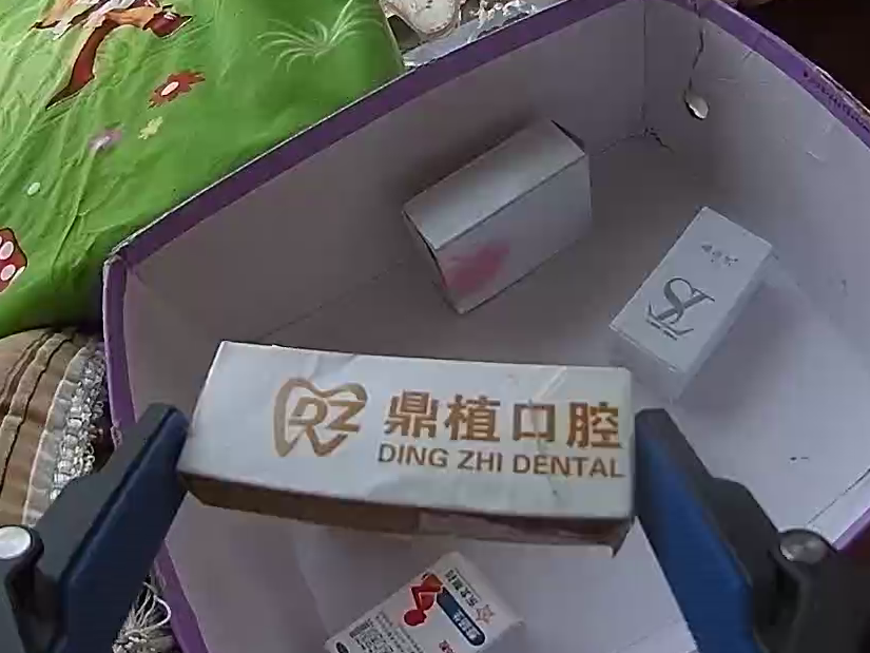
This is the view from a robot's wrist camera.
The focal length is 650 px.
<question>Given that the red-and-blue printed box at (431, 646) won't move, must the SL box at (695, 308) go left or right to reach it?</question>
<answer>left</answer>
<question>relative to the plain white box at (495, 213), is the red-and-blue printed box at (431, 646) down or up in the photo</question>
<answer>down</answer>
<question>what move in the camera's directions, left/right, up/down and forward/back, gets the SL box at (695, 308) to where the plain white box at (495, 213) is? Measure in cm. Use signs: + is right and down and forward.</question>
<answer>(-8.8, -4.2, 2.4)</answer>
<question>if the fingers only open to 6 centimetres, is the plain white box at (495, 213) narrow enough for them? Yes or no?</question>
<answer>no</answer>
